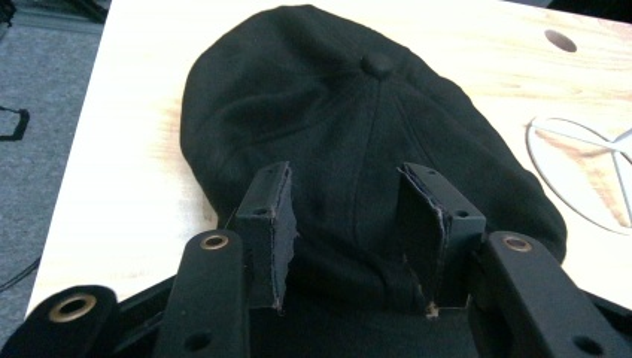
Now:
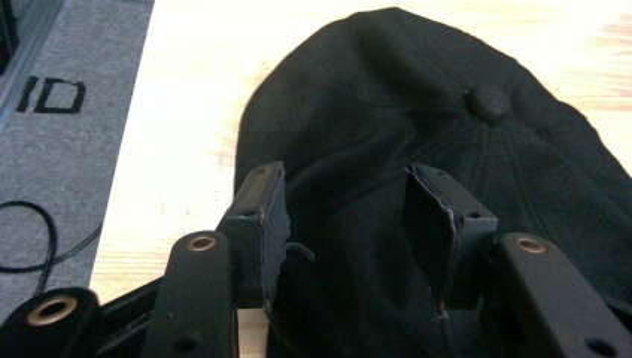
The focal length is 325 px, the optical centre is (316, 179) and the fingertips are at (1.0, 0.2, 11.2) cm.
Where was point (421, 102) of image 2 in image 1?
[331, 69]
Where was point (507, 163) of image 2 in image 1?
[394, 107]
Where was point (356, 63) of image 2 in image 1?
[282, 42]
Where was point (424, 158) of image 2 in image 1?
[333, 109]
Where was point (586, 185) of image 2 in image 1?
[460, 131]
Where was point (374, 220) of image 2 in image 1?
[298, 155]
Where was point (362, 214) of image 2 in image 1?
[288, 149]
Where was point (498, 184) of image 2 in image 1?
[389, 123]
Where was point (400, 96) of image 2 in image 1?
[314, 66]
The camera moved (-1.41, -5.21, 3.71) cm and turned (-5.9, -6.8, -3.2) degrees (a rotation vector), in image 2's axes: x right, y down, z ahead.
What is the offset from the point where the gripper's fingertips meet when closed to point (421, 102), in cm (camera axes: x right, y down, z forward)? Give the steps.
Match in image 1: (331, 69)
Lens distortion: small
With the camera's turn undone = (331, 69) rotated by (5.9, 6.8, 3.2) degrees = (379, 31)
Shift in y = 31 - 102 = -71 px
Pixels from centre = 31 - 179 = -148 px
Depth = (focal length * move down - pixels from centre * move ahead) / shift = (325 * (-5.21) - (-148) * 3.71) / (-71) = (-1693.25 - (-549.08)) / (-71) = -1144.17 / (-71) = 16.1 cm
Right of the camera = (x - centre x) * depth / focal length = (421 - 316) * 16.1 / 325 = 5.2 cm
Down from the camera = (y - centre y) * depth / focal length = (102 - 179) * 16.1 / 325 = -3.8 cm
From the fingertips = (right, down, depth) - fingertips = (5.2, -3.8, 16.1) - (1.0, 0.2, 11.2) = (4.2, -4.0, 4.9) cm
Between the fingers? no
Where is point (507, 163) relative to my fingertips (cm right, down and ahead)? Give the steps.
Match in image 1: (394, 107)
Lens distortion: small
With the camera's turn undone = (394, 107) rotated by (5.9, 6.8, 3.2) degrees = (444, 73)
Shift in y = 73 - 163 = -90 px
Pixels from centre = 73 - 179 = -106 px
Depth = (focal length * move down - pixels from centre * move ahead) / shift = (325 * (-5.21) - (-106) * 3.71) / (-90) = (-1693.25 - (-393.26)) / (-90) = -1299.99 / (-90) = 14.4 cm
Right of the camera = (x - centre x) * depth / focal length = (507 - 316) * 14.4 / 325 = 8.5 cm
Down from the camera = (y - centre y) * depth / focal length = (163 - 179) * 14.4 / 325 = -0.7 cm
From the fingertips = (right, down, depth) - fingertips = (8.5, -0.7, 14.4) - (1.0, 0.2, 11.2) = (7.5, -0.9, 3.2) cm
Between the fingers? no
